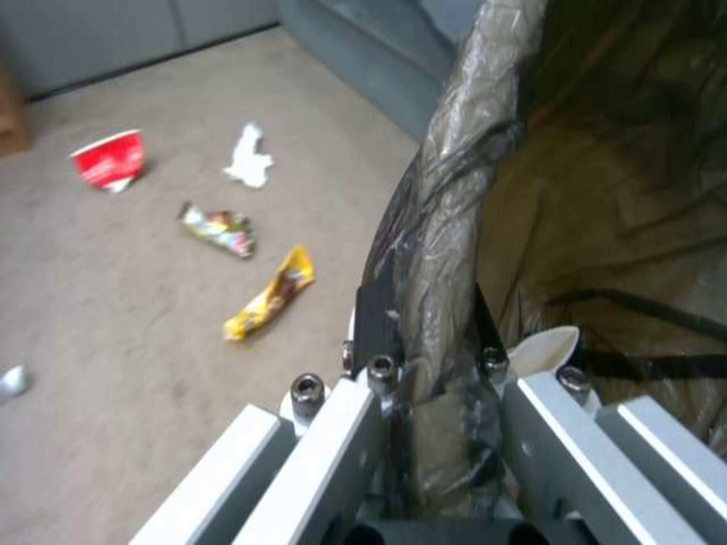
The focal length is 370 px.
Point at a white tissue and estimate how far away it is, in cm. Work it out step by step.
Pixel: (248, 157)
Edge pixels: (234, 146), (273, 164)
Span in the image = √((273 − 234)² + (164 − 146)²) = 43 px
Real span ≈ 10.9 cm
Distance = focal length × real span / span in the image = 370 × 10.9 / 43 = 93.8 cm
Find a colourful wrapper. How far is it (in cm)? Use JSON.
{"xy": [219, 226], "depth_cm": 82.9}
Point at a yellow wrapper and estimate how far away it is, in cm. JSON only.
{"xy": [271, 295], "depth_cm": 70.1}
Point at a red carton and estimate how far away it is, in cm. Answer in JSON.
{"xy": [110, 160], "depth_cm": 96.2}
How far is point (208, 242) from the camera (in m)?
0.84
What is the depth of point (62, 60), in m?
1.26
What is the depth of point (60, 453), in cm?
57.7
